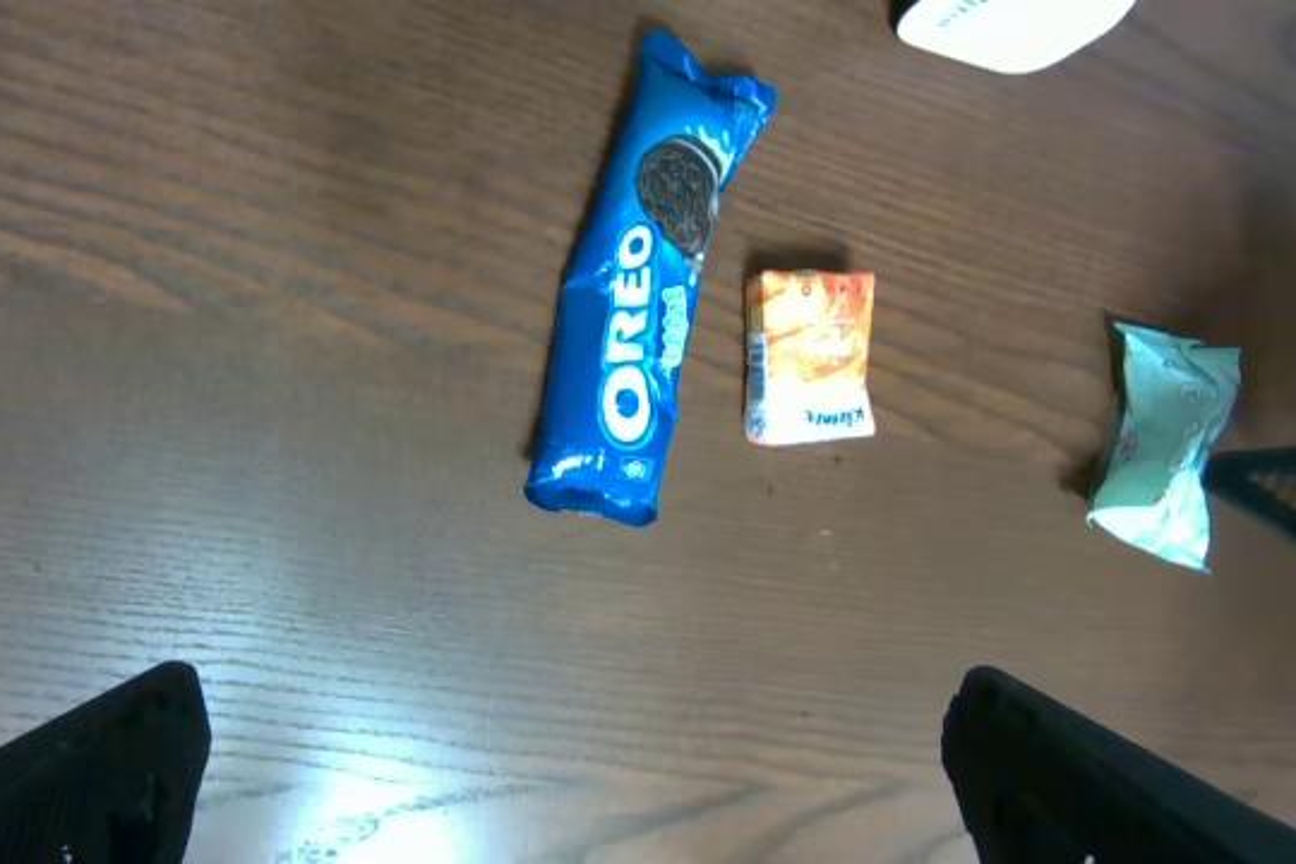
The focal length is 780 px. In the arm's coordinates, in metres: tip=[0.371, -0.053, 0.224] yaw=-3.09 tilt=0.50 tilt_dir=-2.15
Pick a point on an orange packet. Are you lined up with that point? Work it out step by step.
Orange packet: pixel (810, 308)
Going straight down, the gripper lands at: (392, 483)
Error right in the picture ≈ 0.170 m
Error up in the picture ≈ 0.074 m
Picture right, in the arm's axes = (cos(yaw), sin(yaw)) = (cos(-3.09), sin(-3.09)) = (-0.999, -0.052)
Picture up, in the arm's axes = (-sin(yaw), cos(yaw)) = (0.052, -0.999)
Move = error right × picture right + error up × picture up = 0.170 × (-0.999, -0.052) + 0.074 × (0.052, -0.999) = (-0.166, -0.083) m
Target = tip + move = (0.371, -0.053) + (-0.166, -0.083) = (0.205, -0.136) m
Distance to move = √((-0.166)² + (-0.083)²) = 0.186 m
Lined up (within 0.02 m)? 0.186 ≥ 0.02, so no
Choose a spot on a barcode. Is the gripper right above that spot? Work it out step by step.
Barcode: pixel (754, 339)
Going straight down, the gripper lands at: (392, 483)
Error right in the picture ≈ 0.151 m
Error up in the picture ≈ 0.061 m
Picture right, in the arm's axes = (cos(yaw), sin(yaw)) = (cos(-3.09), sin(-3.09)) = (-0.999, -0.052)
Picture up, in the arm's axes = (-sin(yaw), cos(yaw)) = (0.052, -0.999)
Move = error right × picture right + error up × picture up = 0.151 × (-0.999, -0.052) + 0.061 × (0.052, -0.999) = (-0.148, -0.069) m
Target = tip + move = (0.371, -0.053) + (-0.148, -0.069) = (0.223, -0.122) m
Distance to move = √((-0.148)² + (-0.069)²) = 0.163 m
Lined up (within 0.02 m)? 0.163 ≥ 0.02, so no
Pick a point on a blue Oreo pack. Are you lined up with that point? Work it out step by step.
Blue Oreo pack: pixel (702, 111)
Going straight down, the gripper lands at: (392, 483)
Error right in the picture ≈ 0.118 m
Error up in the picture ≈ 0.151 m
Picture right, in the arm's axes = (cos(yaw), sin(yaw)) = (cos(-3.09), sin(-3.09)) = (-0.999, -0.052)
Picture up, in the arm's axes = (-sin(yaw), cos(yaw)) = (0.052, -0.999)
Move = error right × picture right + error up × picture up = 0.118 × (-0.999, -0.052) + 0.151 × (0.052, -0.999) = (-0.110, -0.157) m
Target = tip + move = (0.371, -0.053) + (-0.110, -0.157) = (0.261, -0.210) m
Distance to move = √((-0.110)² + (-0.157)²) = 0.192 m
Lined up (within 0.02 m)? 0.192 ≥ 0.02, so no
